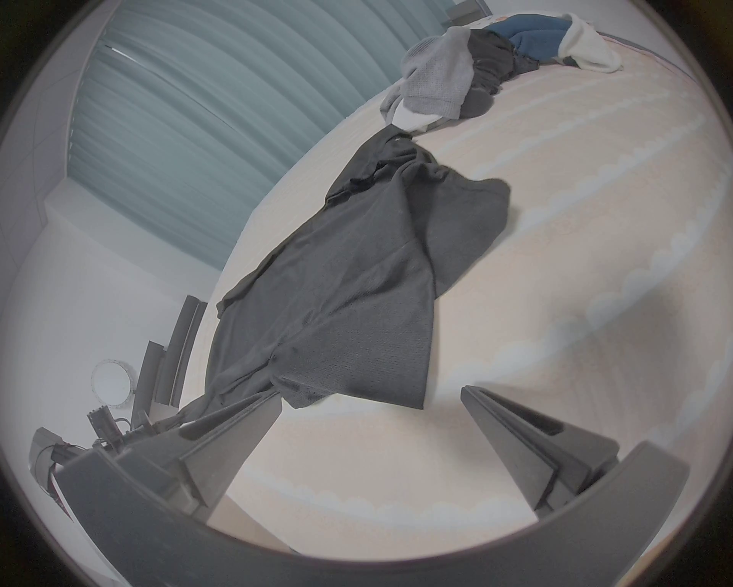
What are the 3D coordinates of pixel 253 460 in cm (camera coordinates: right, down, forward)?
(-13.2, 19.5, 16.9)

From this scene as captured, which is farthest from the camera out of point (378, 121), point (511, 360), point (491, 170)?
point (378, 121)

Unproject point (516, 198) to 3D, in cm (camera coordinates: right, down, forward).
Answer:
(11.5, -7.3, 11.9)

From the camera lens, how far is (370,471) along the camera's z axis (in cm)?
10.0

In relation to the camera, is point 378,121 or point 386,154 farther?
point 378,121

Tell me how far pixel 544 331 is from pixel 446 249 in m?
0.08

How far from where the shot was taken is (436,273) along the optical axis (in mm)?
135

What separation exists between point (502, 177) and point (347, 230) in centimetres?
17.1

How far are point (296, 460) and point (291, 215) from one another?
1.567ft

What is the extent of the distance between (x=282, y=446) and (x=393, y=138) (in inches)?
15.03

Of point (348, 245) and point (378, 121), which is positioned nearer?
point (348, 245)

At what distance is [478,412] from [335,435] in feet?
0.35

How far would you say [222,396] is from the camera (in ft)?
0.78

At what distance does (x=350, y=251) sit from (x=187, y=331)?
245.5cm

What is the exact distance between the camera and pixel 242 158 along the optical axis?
3.902 ft

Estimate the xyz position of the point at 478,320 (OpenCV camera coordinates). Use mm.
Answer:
(66, 15, 106)

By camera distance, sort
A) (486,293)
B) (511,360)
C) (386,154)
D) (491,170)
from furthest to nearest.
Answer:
(386,154), (491,170), (486,293), (511,360)

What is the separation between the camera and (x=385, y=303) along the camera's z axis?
0.15m

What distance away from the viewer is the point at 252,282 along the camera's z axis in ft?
1.26

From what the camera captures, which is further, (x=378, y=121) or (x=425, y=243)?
(x=378, y=121)

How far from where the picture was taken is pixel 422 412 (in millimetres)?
101

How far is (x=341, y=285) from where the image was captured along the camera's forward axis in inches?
6.98

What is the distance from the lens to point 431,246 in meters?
0.15
